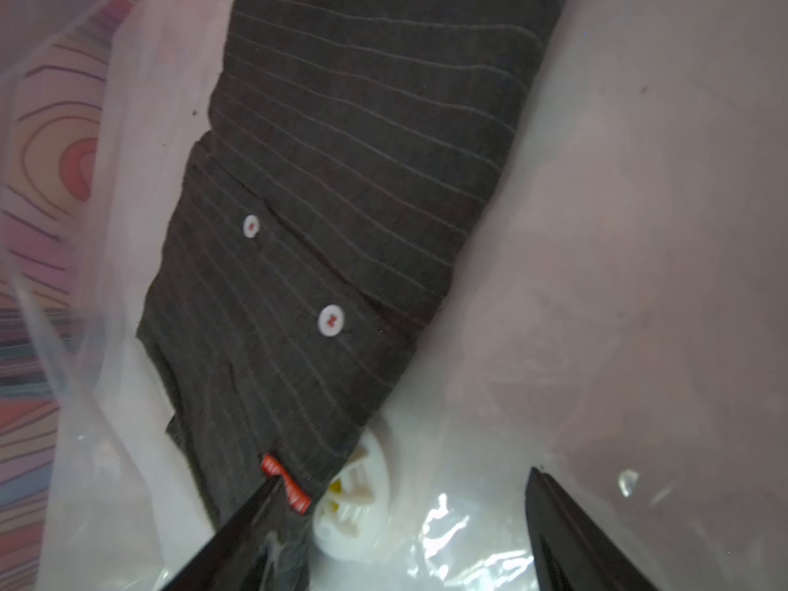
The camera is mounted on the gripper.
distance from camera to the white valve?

Approximately 14.3 cm.

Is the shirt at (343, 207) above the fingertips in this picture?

Yes.

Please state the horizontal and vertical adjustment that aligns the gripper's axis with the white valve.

2.8 cm to the left and 4.6 cm down to line up with the white valve.

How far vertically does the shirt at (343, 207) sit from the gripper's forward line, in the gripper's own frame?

Move 5.6 cm up.

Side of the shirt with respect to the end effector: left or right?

Left for the shirt.

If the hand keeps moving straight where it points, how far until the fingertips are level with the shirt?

8.8 cm from the fingertips.

